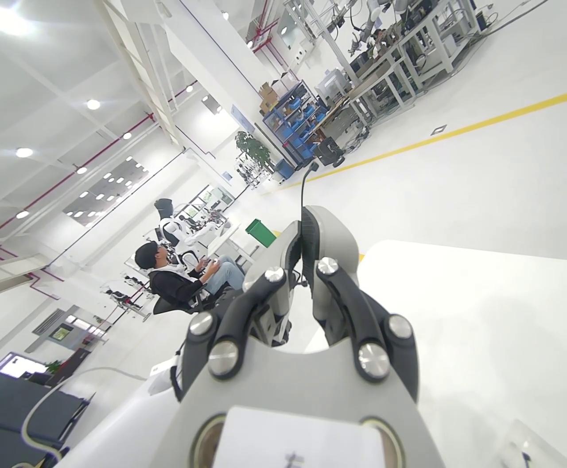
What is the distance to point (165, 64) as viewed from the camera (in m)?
4.665

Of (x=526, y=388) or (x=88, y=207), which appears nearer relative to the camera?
(x=526, y=388)

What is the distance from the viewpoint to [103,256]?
519.1 cm

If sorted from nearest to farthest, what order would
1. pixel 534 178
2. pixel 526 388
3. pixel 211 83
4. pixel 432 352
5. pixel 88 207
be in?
pixel 526 388
pixel 432 352
pixel 534 178
pixel 211 83
pixel 88 207

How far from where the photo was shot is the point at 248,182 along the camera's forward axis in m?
6.120

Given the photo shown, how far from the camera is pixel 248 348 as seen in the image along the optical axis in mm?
64

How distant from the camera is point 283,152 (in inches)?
187.90

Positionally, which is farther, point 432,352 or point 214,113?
point 214,113

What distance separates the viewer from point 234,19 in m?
4.872

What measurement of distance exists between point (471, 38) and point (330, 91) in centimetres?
210.9

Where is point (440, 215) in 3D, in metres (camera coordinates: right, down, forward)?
(0.946, -0.023, 1.325)

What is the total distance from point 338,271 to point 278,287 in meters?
0.026

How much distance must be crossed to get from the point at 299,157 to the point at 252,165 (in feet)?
5.692

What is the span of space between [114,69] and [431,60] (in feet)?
20.050

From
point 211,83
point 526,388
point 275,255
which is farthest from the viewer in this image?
point 211,83

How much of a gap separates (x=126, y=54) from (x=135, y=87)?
38.36 inches

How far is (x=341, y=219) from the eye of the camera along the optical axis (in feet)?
7.195

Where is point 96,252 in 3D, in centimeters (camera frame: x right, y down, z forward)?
(-530.9, 87.0, 515.4)

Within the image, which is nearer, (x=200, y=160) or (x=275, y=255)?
(x=275, y=255)

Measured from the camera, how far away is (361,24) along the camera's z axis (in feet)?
10.589

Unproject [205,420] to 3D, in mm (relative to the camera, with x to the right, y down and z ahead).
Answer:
(-24, 51, 50)

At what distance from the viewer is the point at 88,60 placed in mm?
3751

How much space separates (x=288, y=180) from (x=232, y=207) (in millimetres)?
2175
